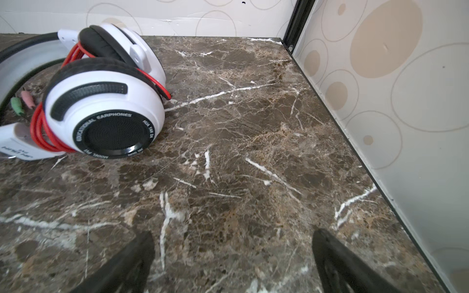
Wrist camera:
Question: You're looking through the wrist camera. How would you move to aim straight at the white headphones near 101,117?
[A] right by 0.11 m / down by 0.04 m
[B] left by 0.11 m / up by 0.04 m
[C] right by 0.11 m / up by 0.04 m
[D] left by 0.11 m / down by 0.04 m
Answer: B

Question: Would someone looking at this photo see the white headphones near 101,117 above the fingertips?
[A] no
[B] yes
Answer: B

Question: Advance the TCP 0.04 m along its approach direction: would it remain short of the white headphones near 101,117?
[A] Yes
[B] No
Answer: A

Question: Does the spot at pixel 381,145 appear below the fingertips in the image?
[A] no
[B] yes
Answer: A

